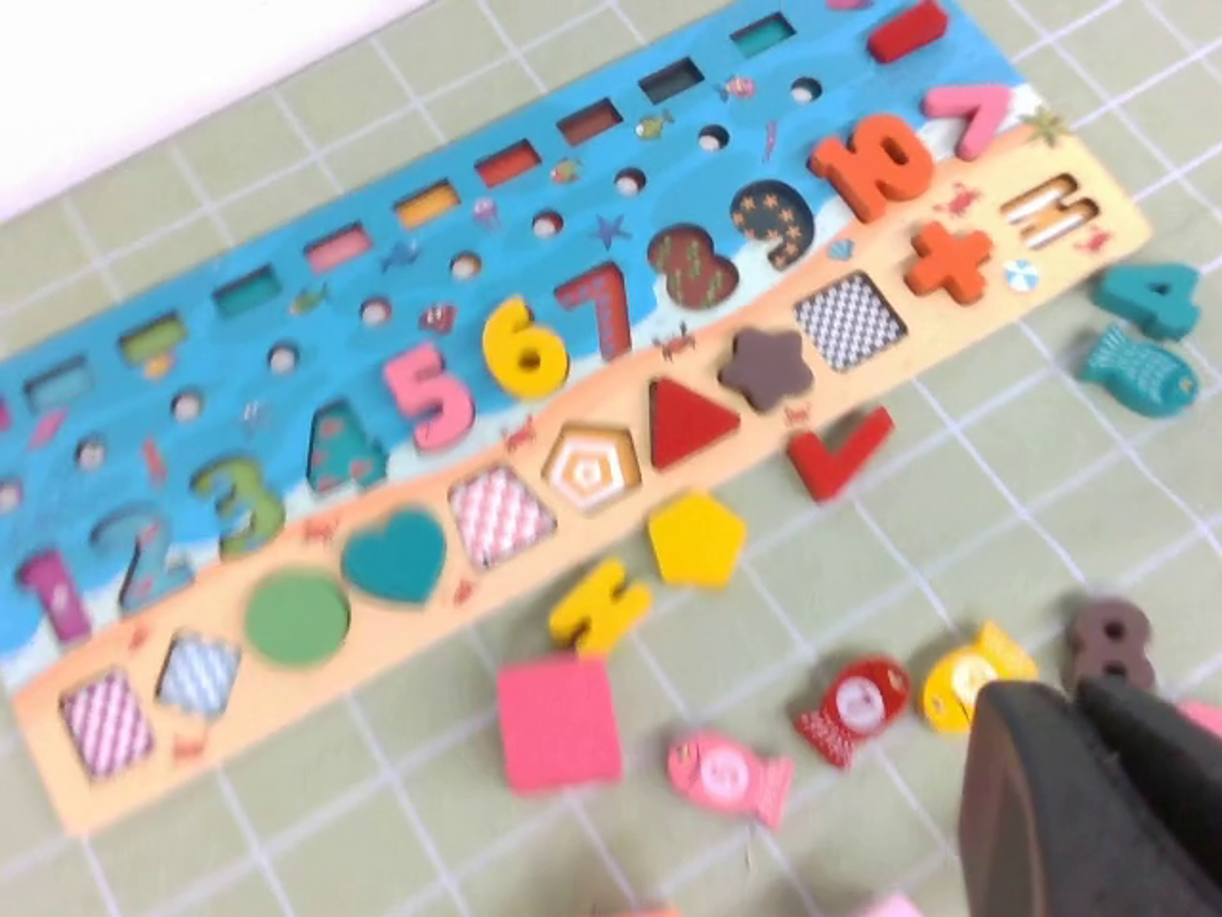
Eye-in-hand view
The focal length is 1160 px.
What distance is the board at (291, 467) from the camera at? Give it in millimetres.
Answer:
437 mm
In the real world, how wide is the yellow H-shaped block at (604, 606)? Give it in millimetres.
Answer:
30 mm
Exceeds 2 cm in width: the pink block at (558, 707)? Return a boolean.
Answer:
true
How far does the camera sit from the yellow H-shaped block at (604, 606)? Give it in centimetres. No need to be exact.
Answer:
40 cm
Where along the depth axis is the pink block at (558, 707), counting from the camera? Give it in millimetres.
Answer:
370 mm
